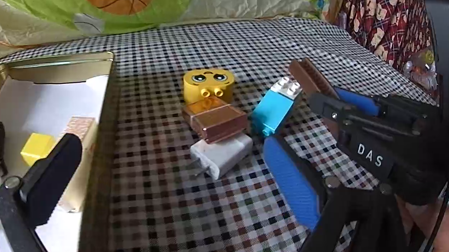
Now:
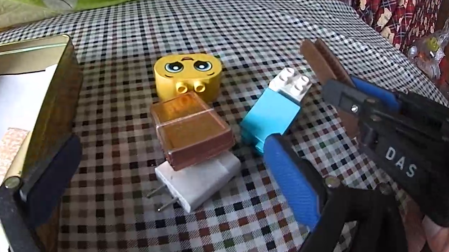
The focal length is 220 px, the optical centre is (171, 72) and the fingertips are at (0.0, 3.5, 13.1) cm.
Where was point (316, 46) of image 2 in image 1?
[302, 65]
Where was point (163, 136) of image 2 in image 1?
[197, 121]
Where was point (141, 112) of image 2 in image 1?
[173, 112]
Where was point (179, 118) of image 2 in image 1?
[207, 110]
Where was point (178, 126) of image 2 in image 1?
[207, 115]
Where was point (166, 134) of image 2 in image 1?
[199, 120]
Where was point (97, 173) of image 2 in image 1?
[142, 156]
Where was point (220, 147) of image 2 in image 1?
[239, 126]
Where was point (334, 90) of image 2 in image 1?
[318, 101]
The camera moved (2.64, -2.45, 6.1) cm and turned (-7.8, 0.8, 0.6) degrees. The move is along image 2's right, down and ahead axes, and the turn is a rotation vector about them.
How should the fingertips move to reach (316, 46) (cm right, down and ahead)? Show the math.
In image 1: (302, 65)
Lens distortion: too large to triangulate
Depth by eye ≈ 15.6 cm
Right of the camera ≈ 12.2 cm
Down from the camera ≈ -2.2 cm
From the fingertips = (right, down, depth) - fingertips = (12.2, -2.2, 15.6) - (0.0, 3.5, 13.1) = (12.2, -5.7, 2.5) cm
Would closing now pinch that exact spot? no
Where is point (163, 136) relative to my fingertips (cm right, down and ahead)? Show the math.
In image 1: (197, 121)
Lens distortion: small
Without the rotation = (197, 121) rotated by (7.8, -0.8, -0.6) degrees = (194, 90)
Shift in y = 90 - 136 = -46 px
Pixels from centre = 90 - 72 = 18 px
Depth = (focal length · move down - pixels from centre · move ahead) / shift = (220 · (-2.45) - 18 · 6.1) / (-46) = (-539 - 109.8) / (-46) = -648.8 / (-46) = 14.1 cm
Right of the camera = (x - centre x) · depth / focal length = (163 - 171) · 14.1 / 220 = -0.5 cm
Down from the camera = (y - centre y) · depth / focal length = (136 - 72) · 14.1 / 220 = 4.1 cm
From the fingertips = (right, down, depth) - fingertips = (-0.5, 4.1, 14.1) - (0.0, 3.5, 13.1) = (-0.5, 0.6, 1.0) cm
Would closing now pinch that exact spot? maybe
